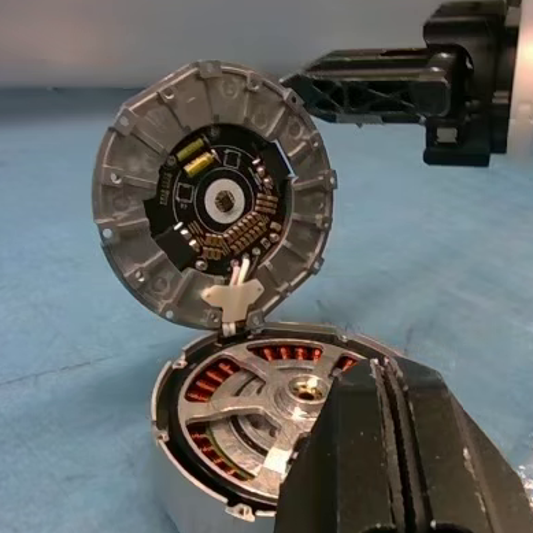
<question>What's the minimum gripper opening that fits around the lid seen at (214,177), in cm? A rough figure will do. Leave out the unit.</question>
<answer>8</answer>
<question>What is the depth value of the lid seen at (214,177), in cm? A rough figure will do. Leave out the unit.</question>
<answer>19</answer>
